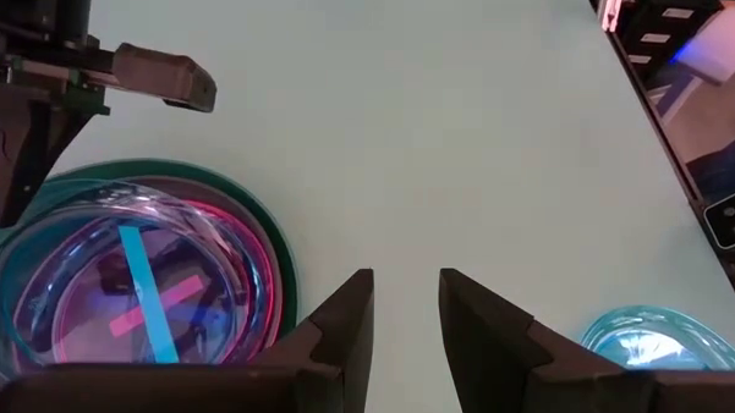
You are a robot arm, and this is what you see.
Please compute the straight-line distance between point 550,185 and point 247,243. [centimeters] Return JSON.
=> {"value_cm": 29.0}
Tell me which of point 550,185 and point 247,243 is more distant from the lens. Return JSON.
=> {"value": "point 550,185"}
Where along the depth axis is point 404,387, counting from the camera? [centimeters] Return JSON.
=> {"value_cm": 27.6}
